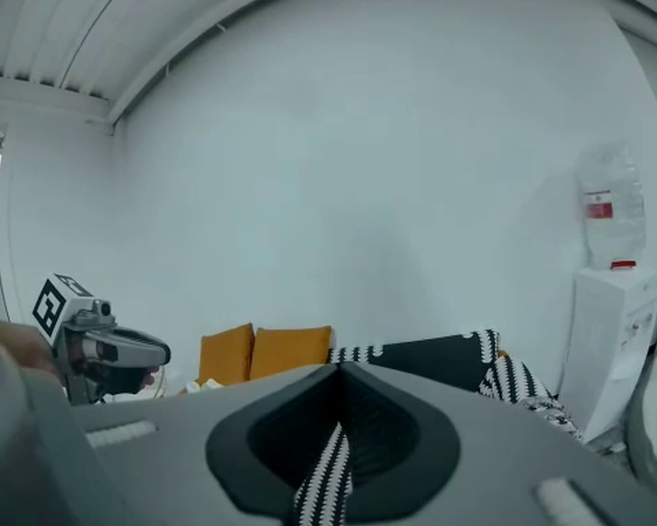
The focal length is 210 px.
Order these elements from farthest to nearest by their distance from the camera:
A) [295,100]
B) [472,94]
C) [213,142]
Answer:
[213,142] > [295,100] > [472,94]

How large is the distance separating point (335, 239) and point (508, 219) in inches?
30.44

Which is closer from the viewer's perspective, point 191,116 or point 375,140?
point 375,140

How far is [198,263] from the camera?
122.6 cm

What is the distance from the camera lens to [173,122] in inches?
45.02

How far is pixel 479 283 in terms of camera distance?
767mm

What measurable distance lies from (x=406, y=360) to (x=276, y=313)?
704mm

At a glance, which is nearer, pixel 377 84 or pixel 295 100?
pixel 377 84

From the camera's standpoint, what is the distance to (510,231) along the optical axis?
2.273 ft

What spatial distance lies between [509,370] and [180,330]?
2.042m

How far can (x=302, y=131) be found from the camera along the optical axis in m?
0.906

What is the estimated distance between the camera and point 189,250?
1237 mm

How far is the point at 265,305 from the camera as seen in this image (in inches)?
43.59

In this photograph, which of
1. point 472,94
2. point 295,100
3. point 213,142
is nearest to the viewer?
point 472,94

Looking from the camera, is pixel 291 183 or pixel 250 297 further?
pixel 250 297

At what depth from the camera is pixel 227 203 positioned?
1092mm

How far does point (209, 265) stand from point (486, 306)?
4.969 feet

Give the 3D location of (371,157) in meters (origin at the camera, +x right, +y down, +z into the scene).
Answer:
(0.182, -0.465, 0.839)

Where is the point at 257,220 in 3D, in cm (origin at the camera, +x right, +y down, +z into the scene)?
(-37.3, -22.2, 104.8)

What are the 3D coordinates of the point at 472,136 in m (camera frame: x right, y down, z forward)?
(0.605, -0.544, 0.686)

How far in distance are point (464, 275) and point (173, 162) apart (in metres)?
1.875

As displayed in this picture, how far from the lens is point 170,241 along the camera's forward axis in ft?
4.241

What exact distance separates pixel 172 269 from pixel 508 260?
6.602 ft
